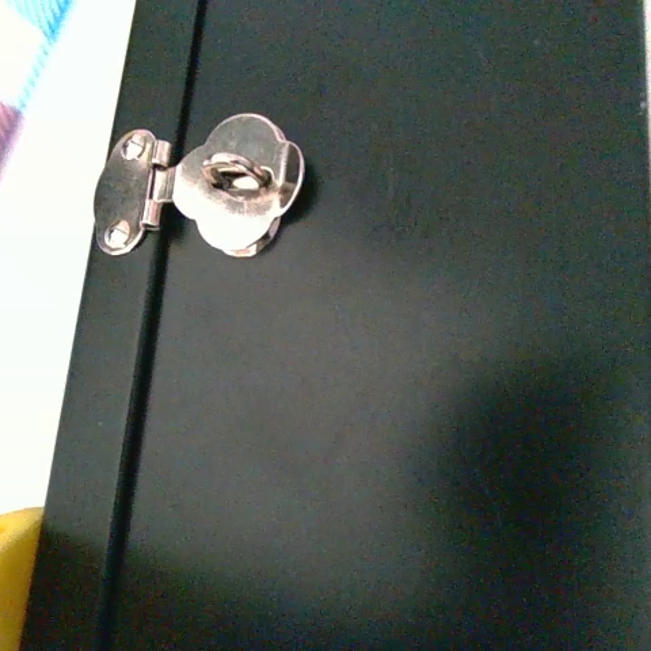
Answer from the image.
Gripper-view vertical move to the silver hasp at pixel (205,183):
up
